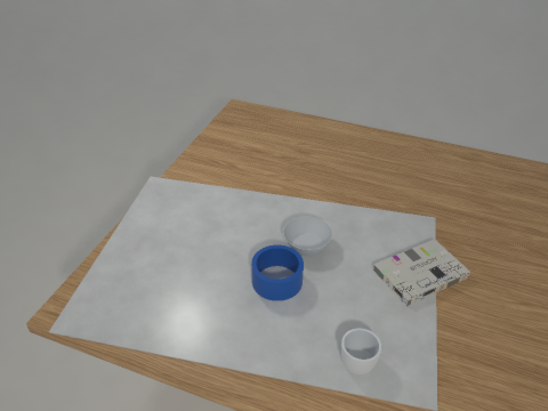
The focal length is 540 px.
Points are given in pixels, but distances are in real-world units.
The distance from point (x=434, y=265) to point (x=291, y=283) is 27.5 centimetres.
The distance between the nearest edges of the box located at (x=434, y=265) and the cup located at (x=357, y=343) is 11.7 centimetres.
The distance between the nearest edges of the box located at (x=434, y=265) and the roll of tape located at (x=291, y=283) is 13.6 centimetres.
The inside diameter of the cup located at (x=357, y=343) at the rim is 5.4 centimetres.
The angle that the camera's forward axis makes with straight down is 50°.
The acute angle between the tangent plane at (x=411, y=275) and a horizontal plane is 0°.
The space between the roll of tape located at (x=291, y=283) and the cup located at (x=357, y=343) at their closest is 13.4 centimetres.
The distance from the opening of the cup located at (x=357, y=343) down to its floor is 4.0 centimetres.
